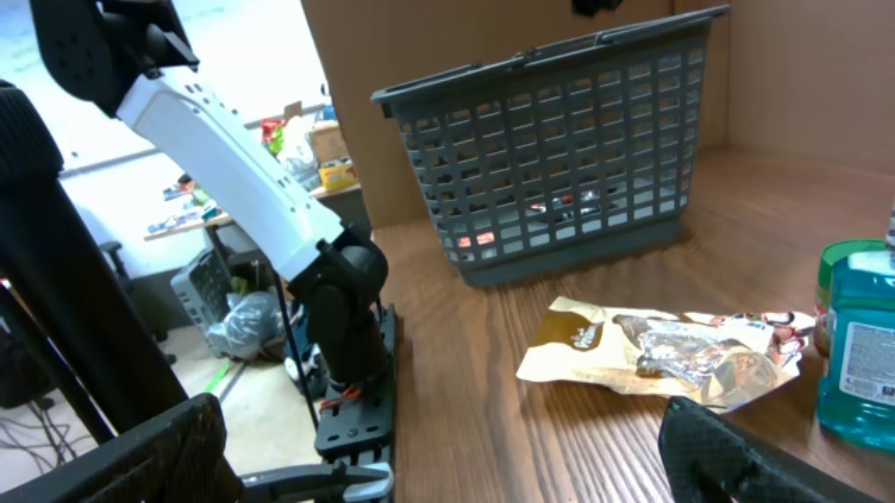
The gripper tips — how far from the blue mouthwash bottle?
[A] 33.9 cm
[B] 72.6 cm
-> [A] 33.9 cm
